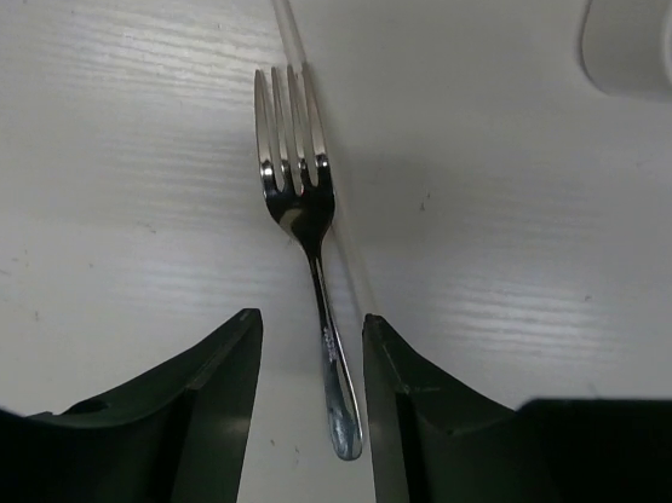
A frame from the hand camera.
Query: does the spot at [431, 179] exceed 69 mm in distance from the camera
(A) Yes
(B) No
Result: (A) Yes
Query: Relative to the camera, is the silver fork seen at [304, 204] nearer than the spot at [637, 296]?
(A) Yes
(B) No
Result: (A) Yes
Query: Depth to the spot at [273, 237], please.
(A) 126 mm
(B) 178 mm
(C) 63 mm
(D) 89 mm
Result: (B) 178 mm
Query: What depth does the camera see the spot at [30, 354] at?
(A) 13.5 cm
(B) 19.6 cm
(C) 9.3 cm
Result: (B) 19.6 cm
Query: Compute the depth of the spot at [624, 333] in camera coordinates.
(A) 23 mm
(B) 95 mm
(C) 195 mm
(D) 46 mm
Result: (C) 195 mm
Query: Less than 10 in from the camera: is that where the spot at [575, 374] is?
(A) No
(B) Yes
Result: (B) Yes
